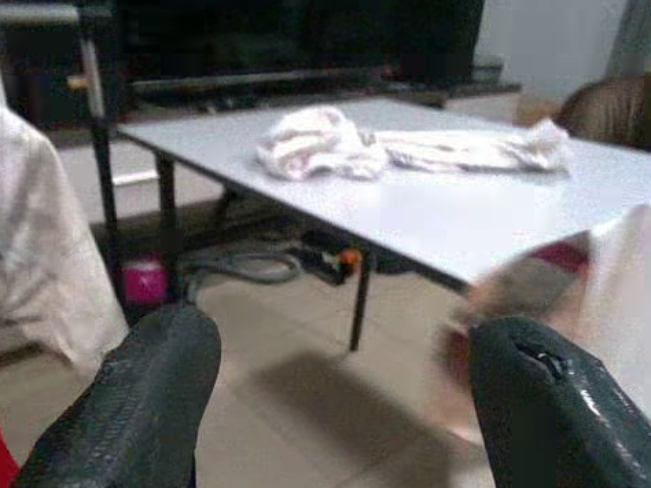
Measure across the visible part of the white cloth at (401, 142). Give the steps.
Real size ≈ 43.7 cm
Edge pixels: (260, 142), (567, 142)
Size in pixels = 567 - 260 = 307 px
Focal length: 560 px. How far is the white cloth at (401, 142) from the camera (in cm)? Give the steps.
Depth = focal length × real size / size in pixels = 560 × 43.7 / 307 = 79.7 cm
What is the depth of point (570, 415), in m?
0.069
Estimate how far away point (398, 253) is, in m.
0.532
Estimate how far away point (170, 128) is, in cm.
94.8
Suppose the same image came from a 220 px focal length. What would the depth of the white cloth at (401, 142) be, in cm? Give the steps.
Depth = focal length × real size / size in pixels = 220 × 43.7 / 307 = 31.3 cm
